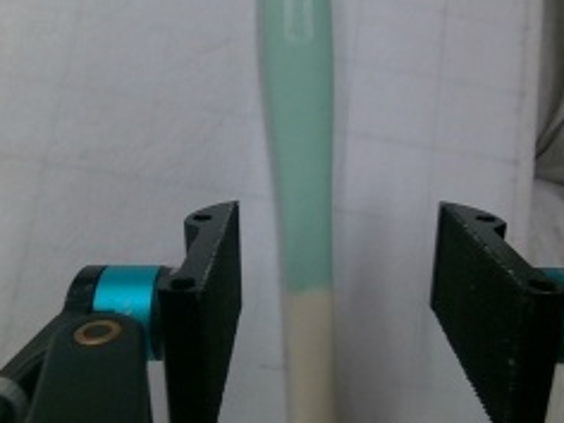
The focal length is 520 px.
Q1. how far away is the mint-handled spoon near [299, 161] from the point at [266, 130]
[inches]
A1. 0.5 in

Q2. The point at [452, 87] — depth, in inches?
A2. 5.5 in

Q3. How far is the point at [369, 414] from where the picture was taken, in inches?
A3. 4.9 in

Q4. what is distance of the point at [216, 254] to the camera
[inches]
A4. 3.3 in

